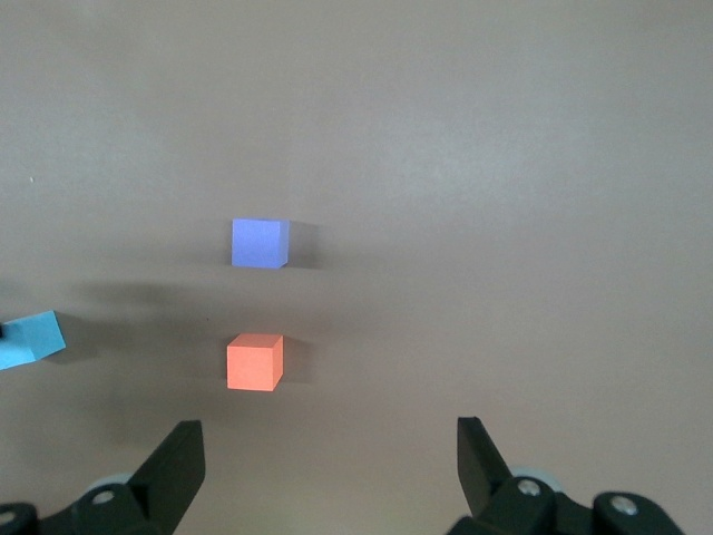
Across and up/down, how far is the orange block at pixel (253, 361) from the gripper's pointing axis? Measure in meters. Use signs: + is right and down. [-0.125, 0.109]
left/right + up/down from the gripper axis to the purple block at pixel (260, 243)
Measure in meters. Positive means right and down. [-0.110, -0.048]
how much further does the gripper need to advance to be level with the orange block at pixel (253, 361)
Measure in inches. 15.6
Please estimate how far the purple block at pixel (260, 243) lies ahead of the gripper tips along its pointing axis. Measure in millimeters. 386
